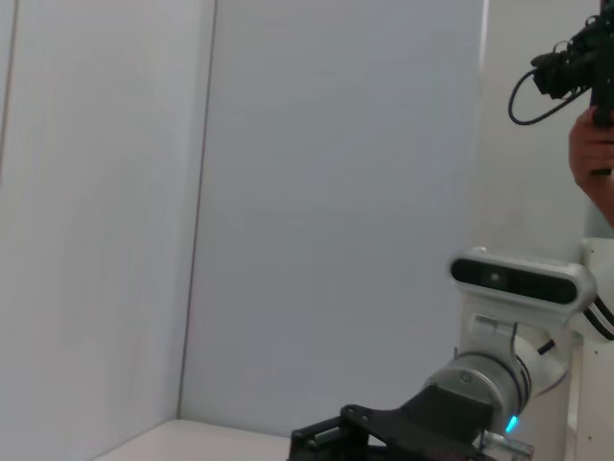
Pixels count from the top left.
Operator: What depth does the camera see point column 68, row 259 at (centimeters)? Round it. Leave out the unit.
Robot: 58
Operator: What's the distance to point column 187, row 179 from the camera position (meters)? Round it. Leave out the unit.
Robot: 0.81
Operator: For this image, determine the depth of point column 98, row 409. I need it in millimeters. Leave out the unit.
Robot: 653
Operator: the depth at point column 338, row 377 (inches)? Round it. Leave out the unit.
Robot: 31
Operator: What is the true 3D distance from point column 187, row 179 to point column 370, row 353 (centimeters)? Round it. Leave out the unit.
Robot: 35
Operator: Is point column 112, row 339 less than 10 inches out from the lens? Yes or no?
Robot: No.
